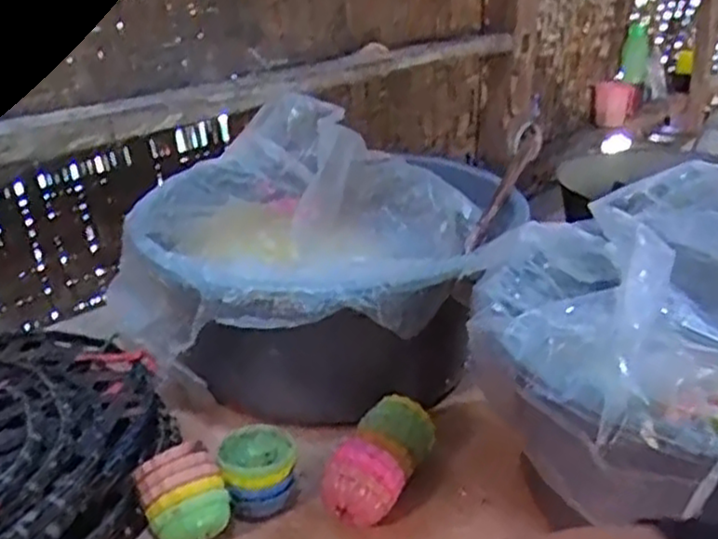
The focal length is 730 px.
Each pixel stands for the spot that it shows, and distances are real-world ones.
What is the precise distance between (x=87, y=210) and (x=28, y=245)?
9.1 cm

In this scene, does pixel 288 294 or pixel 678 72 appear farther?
pixel 678 72

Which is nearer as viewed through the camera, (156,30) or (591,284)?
(591,284)

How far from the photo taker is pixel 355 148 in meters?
0.925

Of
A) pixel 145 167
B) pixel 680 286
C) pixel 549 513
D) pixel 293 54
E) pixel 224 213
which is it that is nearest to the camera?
pixel 549 513

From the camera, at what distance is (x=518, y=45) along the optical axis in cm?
155.6

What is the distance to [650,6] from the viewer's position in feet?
7.672

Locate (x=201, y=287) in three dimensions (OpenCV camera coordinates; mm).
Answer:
(-133, 15, 620)

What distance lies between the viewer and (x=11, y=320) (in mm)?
980

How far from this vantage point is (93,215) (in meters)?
1.029

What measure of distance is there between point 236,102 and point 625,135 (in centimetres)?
142.7

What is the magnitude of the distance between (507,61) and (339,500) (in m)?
1.187

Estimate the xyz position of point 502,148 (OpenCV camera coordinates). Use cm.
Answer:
(32.4, -27.4, 165.6)

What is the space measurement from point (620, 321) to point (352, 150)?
1.703ft

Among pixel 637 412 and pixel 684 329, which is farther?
pixel 684 329

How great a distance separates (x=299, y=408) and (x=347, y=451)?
0.525 ft

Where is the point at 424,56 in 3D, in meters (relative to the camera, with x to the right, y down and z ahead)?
(0.123, -0.402, 1.380)

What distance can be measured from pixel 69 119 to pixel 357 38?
617mm

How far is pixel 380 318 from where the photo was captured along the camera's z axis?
0.602 metres

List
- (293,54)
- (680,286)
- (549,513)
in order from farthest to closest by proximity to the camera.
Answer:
(293,54) > (680,286) > (549,513)

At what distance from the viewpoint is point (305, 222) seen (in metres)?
0.793

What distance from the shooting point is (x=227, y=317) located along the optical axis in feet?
1.997

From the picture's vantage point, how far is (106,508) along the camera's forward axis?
56.5 centimetres
